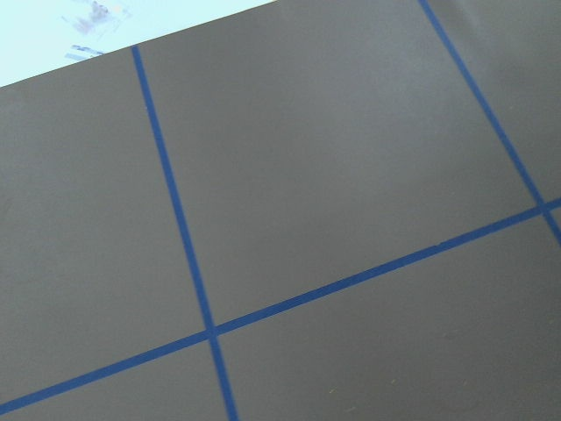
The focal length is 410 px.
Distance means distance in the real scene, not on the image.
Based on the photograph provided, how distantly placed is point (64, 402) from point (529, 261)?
522 mm

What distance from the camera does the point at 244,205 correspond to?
47.9cm

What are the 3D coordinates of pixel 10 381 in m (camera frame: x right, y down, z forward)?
(-0.282, 0.178, 0.423)

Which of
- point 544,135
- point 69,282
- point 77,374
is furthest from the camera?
point 544,135

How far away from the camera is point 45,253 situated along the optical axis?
1.524 feet

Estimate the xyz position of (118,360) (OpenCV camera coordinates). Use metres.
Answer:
(-0.170, 0.157, 0.428)

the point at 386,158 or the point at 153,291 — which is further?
the point at 386,158

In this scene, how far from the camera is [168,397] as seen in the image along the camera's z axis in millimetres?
417

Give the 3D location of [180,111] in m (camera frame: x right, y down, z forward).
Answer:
(-0.128, -0.128, 0.518)

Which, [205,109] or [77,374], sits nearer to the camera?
[77,374]

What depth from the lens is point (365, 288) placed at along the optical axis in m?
0.45

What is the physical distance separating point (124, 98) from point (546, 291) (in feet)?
1.81

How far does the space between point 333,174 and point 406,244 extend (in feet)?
0.39

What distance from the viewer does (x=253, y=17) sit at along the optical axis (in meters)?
0.56

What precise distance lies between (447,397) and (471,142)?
0.968 feet

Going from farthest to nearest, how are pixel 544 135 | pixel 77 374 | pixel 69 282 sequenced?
pixel 544 135
pixel 69 282
pixel 77 374

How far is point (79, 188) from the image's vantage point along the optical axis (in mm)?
488

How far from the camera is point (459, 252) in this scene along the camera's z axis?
45.9cm

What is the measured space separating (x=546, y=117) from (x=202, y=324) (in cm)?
48.7

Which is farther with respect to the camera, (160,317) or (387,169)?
(387,169)

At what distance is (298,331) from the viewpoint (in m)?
0.43

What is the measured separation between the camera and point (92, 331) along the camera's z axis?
17.25 inches

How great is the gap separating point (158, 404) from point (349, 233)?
27.2 centimetres
